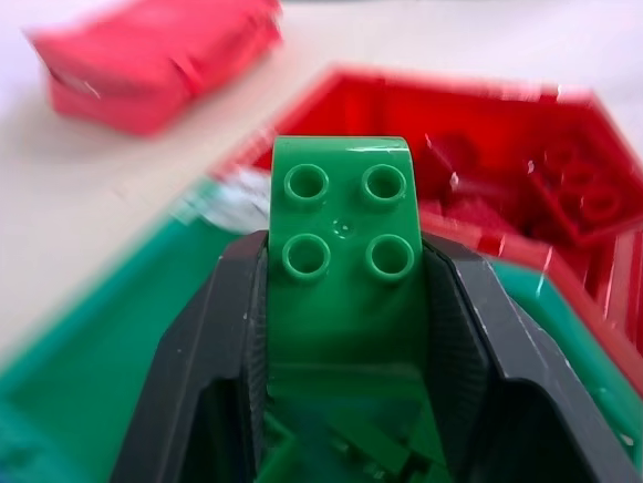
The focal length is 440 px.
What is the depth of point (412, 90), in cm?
24.7
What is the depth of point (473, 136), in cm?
24.1
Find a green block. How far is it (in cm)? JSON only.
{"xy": [345, 275], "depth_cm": 8.6}
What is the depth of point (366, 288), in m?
0.085
